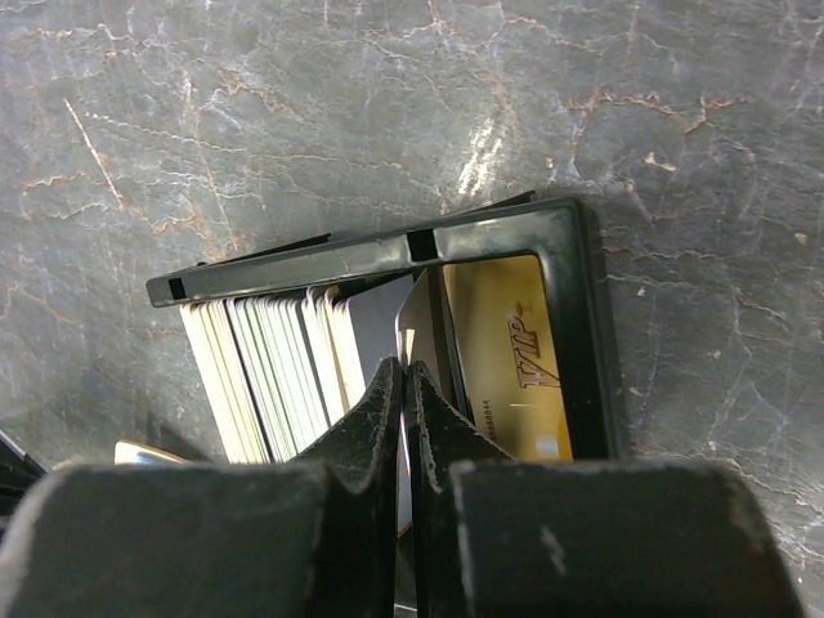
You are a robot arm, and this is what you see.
Q1. Left or right: which way must the jaws travel to line up with the gold card at (509, 348)?
A1. Right.

Q2. The black tray at (374, 254) within 2 cm of the fingers' ends? Write 1 for yes and 0 for no.
A2. 0

